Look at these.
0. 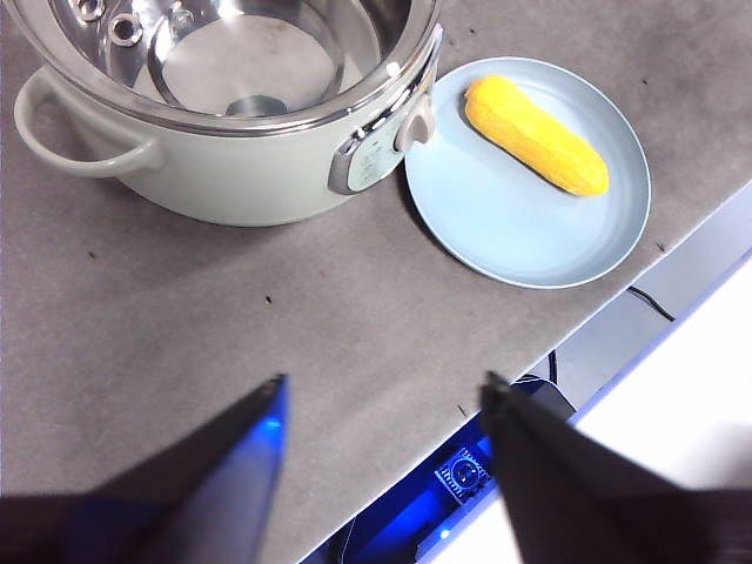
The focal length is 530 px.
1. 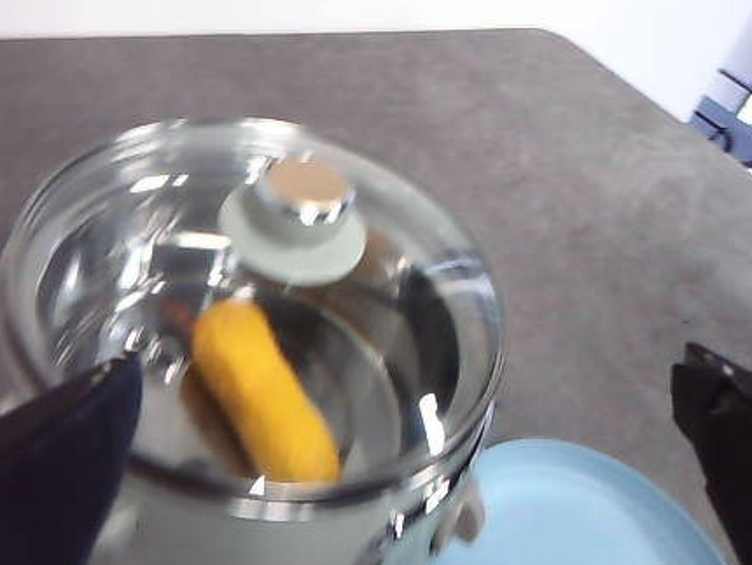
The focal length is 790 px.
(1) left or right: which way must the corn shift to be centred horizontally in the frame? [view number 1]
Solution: Right.
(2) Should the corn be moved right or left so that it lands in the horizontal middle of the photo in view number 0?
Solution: Left.
